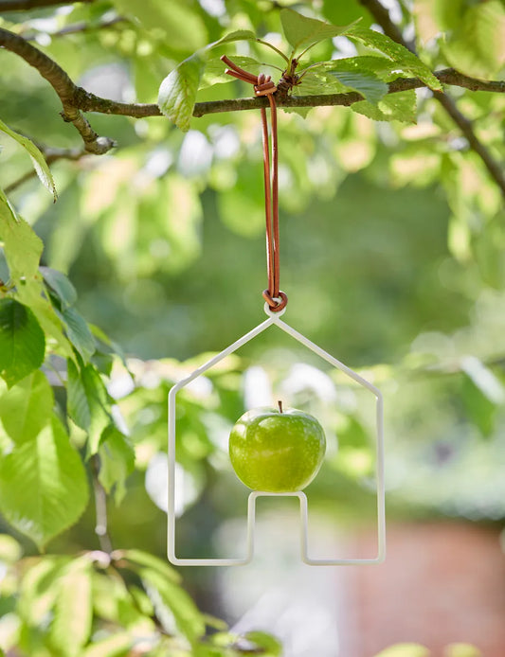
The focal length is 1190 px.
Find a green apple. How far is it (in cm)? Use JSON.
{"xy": [277, 449], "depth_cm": 85.8}
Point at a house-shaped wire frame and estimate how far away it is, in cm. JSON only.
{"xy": [259, 493], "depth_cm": 85.6}
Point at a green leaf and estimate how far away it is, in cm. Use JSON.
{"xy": [189, 81], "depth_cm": 78.7}
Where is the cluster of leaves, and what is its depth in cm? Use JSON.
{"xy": [310, 77], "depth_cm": 88.2}
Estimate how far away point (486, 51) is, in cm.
77.7
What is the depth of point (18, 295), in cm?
89.5
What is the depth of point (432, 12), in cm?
76.8
